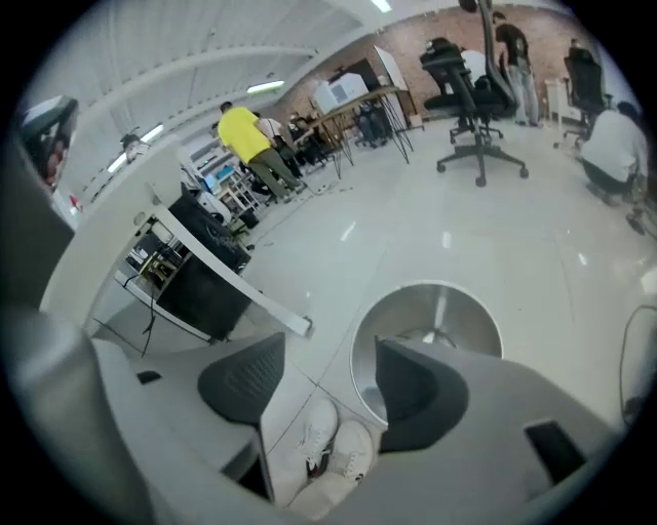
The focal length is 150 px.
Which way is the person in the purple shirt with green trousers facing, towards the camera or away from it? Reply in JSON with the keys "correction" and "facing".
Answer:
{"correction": "the shirt is yellow, not purple", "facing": "away from the camera"}
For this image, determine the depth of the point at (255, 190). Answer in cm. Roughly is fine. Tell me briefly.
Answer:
Roughly 292 centimetres.
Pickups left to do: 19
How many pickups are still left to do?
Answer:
19 pickups
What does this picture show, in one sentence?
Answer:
It is a fisheye view of a bright office or workshop with a glossy pale floor, where several people are around desks and chairs and dark gripper fingers are in the foreground.
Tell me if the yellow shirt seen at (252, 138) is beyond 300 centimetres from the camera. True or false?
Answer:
False.
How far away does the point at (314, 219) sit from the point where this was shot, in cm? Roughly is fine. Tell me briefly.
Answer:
About 139 centimetres.
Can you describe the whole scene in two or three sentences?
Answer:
A wide-angle camera looks out over a room with a shiny white floor, a white ceiling and a brick wall at the back. Several people are standing or crouching among desks, equipment and black chairs. In the foreground are a grey gripper with two dark fingers, a round metallic container and a pair of white shoes.
